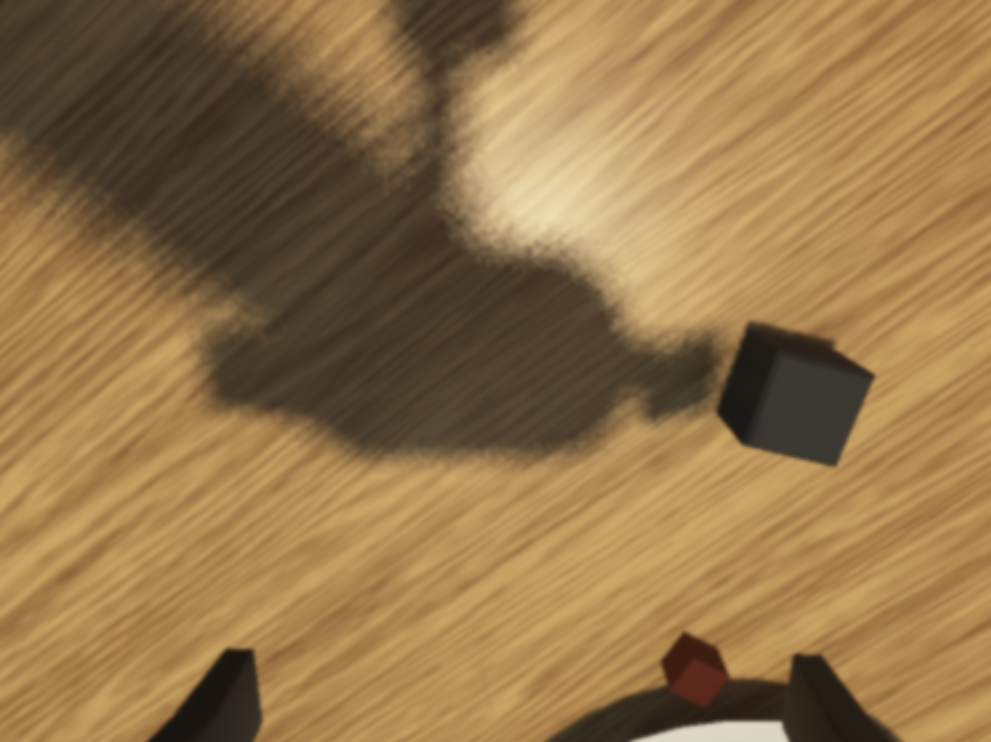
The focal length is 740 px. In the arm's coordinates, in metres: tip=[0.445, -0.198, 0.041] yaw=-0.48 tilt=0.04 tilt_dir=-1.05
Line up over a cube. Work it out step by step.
Cube: pixel (794, 398)
Spot straight below the gripper: (512, 424)
Gap right in the picture ≈ 0.086 m
Gap up in the picture ≈ 0.020 m
Picture right, in the arm's axes = (cos(yaw), sin(yaw)) = (cos(-0.48), sin(-0.48)) = (0.887, -0.462)
Picture up, in the arm's axes = (-sin(yaw), cos(yaw)) = (0.462, 0.887)
Move = gap right · picture right + gap up · picture up = 0.086 · (0.887, -0.462) + 0.020 · (0.462, 0.887) = (0.086, -0.022) m
Target = tip + move = (0.445, -0.198) + (0.086, -0.022) = (0.531, -0.220) m
Distance to move = √(0.086² + (-0.022)²) = 0.089 m
Lined up already (within 0.02 m)? 0.089 ≥ 0.02, so no
